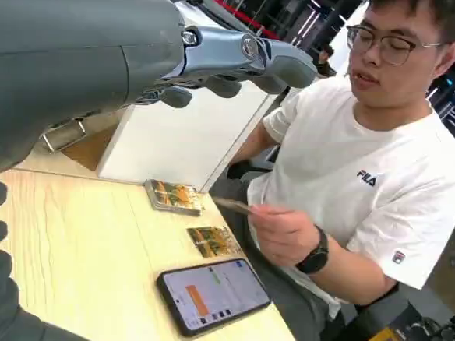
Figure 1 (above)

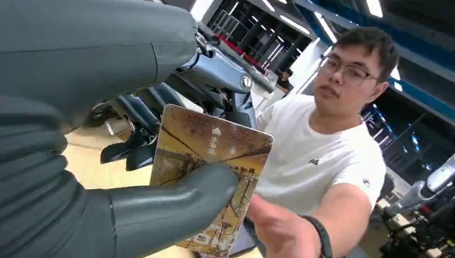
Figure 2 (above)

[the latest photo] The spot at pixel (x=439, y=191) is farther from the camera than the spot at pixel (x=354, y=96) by 86 cm.
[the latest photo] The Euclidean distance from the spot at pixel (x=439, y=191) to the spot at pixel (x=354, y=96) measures 140 cm.
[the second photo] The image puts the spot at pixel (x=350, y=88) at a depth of 58 cm.
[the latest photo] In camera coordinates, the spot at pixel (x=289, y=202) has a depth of 70 cm.
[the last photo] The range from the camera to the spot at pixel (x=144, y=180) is 44 cm.
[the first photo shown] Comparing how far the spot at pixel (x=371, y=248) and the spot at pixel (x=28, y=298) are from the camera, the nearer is the spot at pixel (x=28, y=298).
